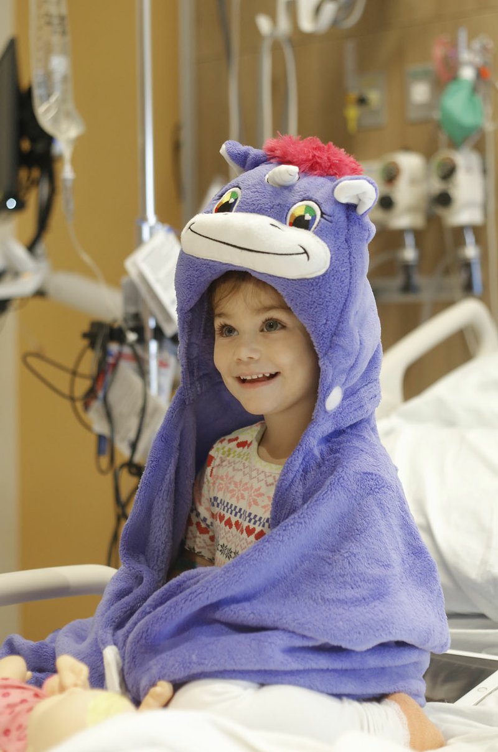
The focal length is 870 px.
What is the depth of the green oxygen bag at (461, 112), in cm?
221.3
